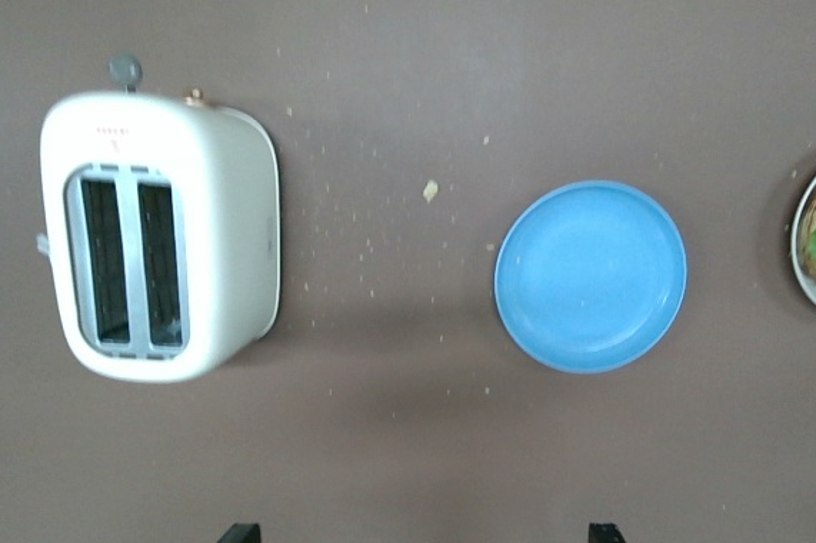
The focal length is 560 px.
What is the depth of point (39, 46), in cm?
52.5
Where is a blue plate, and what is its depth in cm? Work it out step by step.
Position in the image: (592, 259)
Edges: (495, 277), (685, 277)
Span in pixels = 685 − 495 = 190 px
Physical span ≈ 19.6 cm
Distance = focal length × physical span / span in pixels = 560 × 19.6 / 190 = 57.8 cm
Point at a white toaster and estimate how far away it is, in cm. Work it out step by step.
Position in the image: (160, 185)
Edges: (156, 96), (167, 381)
Span in pixels = √((167 − 156)² + (381 − 96)²) = 285 px
Physical span ≈ 21.6 cm
Distance = focal length × physical span / span in pixels = 560 × 21.6 / 285 = 42.4 cm
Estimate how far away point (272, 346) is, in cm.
60.7
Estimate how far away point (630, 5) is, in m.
0.52
